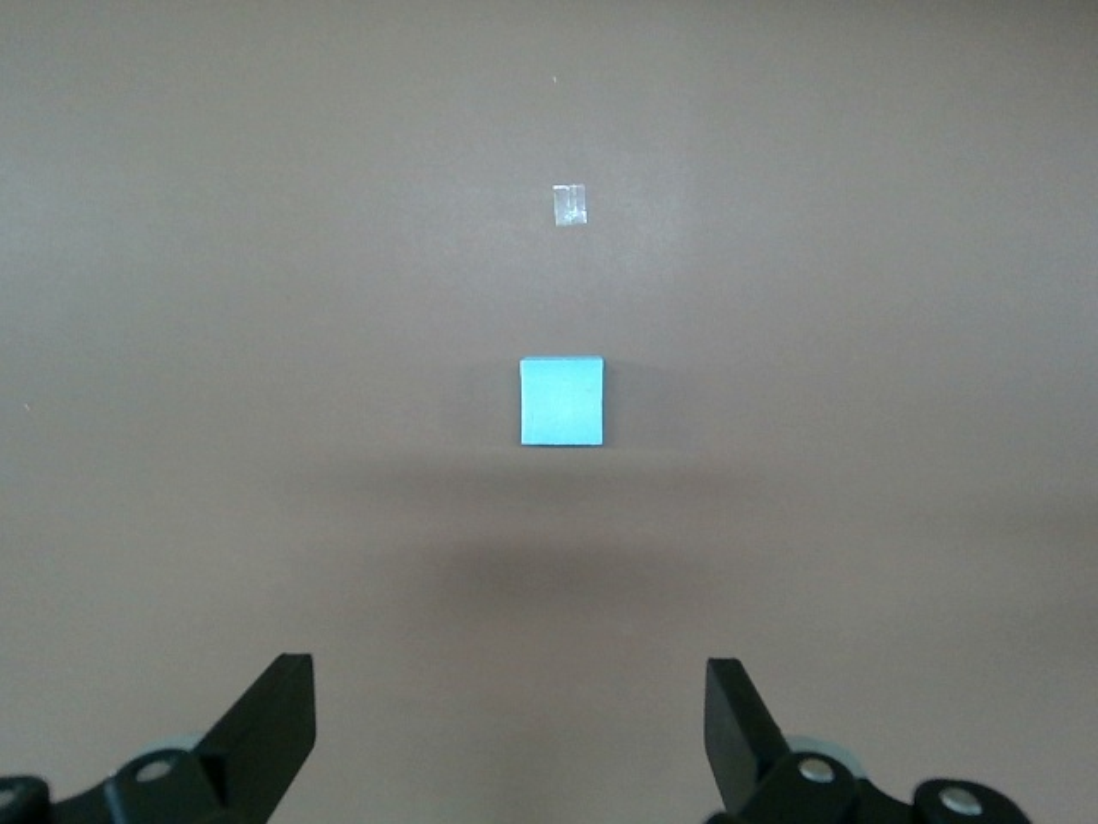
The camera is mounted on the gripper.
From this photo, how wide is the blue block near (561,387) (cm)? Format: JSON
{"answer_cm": 5.9}
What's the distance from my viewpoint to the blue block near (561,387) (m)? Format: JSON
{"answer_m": 0.493}
